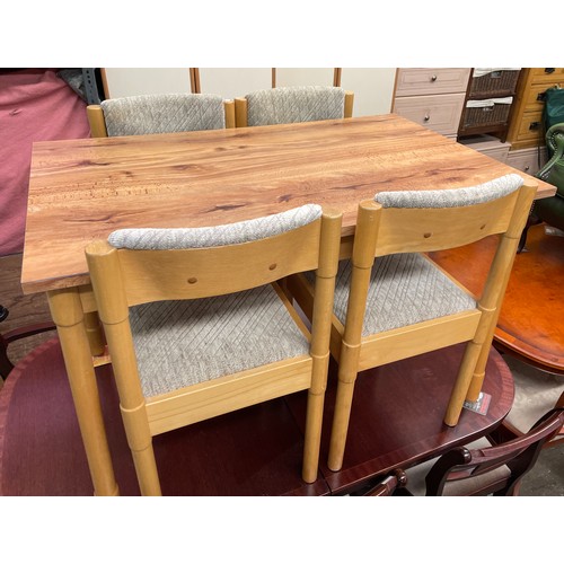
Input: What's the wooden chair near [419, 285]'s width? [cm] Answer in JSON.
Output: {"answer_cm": 40.2}
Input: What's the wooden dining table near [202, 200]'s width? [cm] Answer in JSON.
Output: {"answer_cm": 113.5}
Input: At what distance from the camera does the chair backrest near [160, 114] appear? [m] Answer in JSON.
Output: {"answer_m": 2.242}
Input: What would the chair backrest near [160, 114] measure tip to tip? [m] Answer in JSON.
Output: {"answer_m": 0.460}
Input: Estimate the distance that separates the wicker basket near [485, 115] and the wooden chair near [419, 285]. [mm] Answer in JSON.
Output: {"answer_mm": 2594}
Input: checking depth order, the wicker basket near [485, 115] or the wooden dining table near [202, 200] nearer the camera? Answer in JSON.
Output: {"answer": "wooden dining table"}
